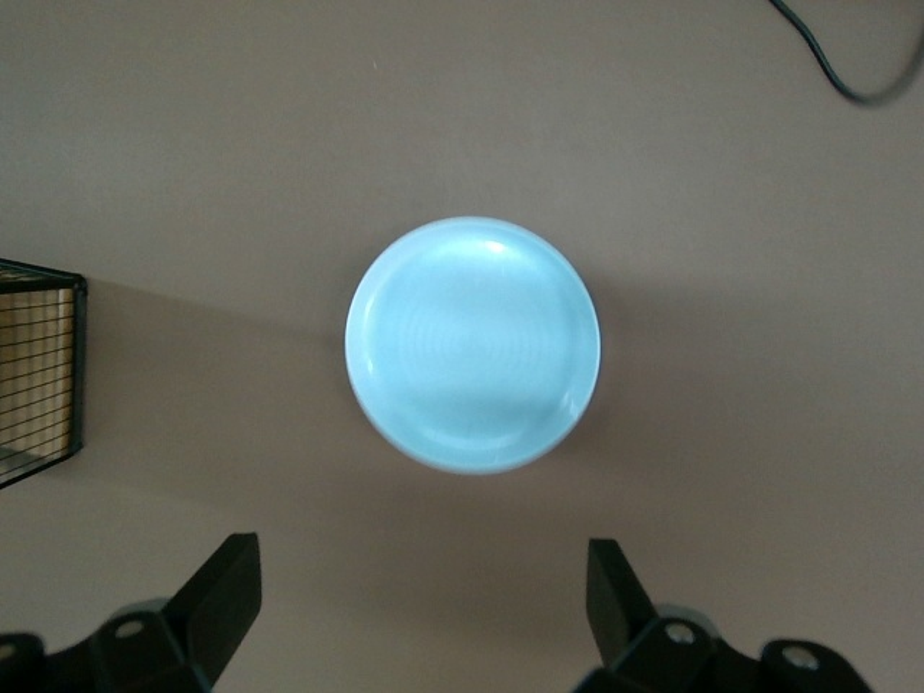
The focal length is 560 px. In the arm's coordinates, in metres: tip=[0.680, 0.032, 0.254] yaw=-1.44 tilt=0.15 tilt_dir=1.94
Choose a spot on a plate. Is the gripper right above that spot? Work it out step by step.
Plate: at (472, 331)
Where the gripper would land: (499, 376)
Gap right in the image ≈ -0.019 m
Gap up in the image ≈ 0.034 m
Image right, in the arm's axes = (cos(yaw), sin(yaw)) = (cos(-1.44), sin(-1.44)) = (0.130, -0.991)
Image up, in the arm's axes = (-sin(yaw), cos(yaw)) = (0.991, 0.130)
Move = gap right × image right + gap up × image up = -0.019 × (0.130, -0.991) + 0.034 × (0.991, 0.130) = (0.031, 0.023) m
Goal = tip + move = (0.680, 0.032) + (0.031, 0.023) = (0.711, 0.055) m
Distance to move = √(0.031² + 0.023²) = 0.039 m
Lined up (within 0.02 m)? 0.039 ≥ 0.02, so no
